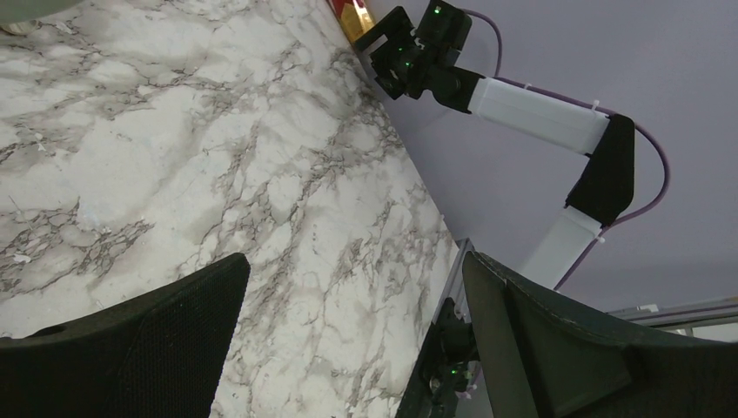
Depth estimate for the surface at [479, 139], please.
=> Roughly 781 millimeters
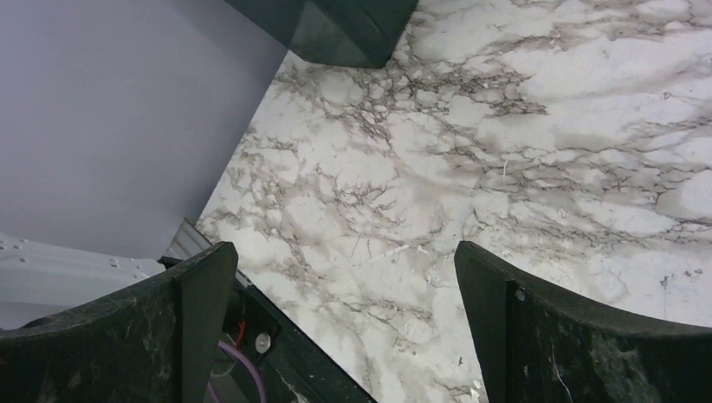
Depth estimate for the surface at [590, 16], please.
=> Roughly 421 millimeters
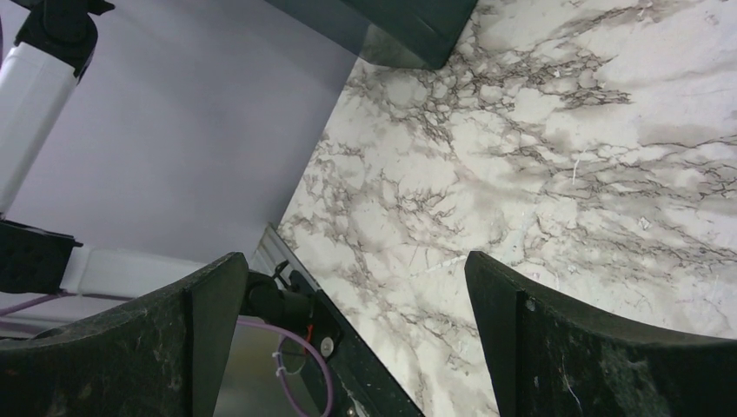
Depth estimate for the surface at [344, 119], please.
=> Roughly 737 millimeters
